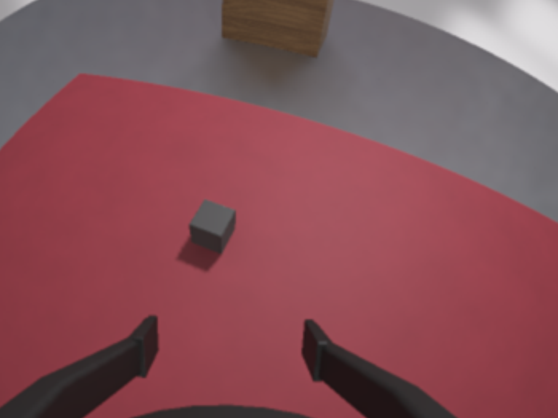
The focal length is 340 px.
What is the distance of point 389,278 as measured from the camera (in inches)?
12.75

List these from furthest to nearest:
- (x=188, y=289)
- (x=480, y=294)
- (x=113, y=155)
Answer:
(x=113, y=155) > (x=480, y=294) > (x=188, y=289)

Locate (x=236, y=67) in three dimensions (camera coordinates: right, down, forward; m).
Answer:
(-0.283, -1.015, 2.247)

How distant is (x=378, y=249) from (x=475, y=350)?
153mm

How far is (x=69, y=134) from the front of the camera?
38.9 centimetres

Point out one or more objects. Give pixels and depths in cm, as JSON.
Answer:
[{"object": "block", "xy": [212, 225], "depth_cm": 29.4}]

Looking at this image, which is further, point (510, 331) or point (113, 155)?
point (113, 155)

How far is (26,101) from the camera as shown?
1851mm

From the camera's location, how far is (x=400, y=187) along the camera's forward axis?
1.322 ft

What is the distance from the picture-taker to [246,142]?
411 mm

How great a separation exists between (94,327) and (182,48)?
8.524 ft

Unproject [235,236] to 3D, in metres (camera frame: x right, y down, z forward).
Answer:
(-0.043, 0.028, 0.328)

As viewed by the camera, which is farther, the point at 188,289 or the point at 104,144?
the point at 104,144

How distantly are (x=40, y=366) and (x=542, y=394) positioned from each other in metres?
0.524

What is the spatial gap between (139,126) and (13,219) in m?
0.202

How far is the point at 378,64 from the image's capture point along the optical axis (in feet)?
8.519

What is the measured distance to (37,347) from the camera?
227mm

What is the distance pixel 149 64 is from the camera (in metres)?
2.190
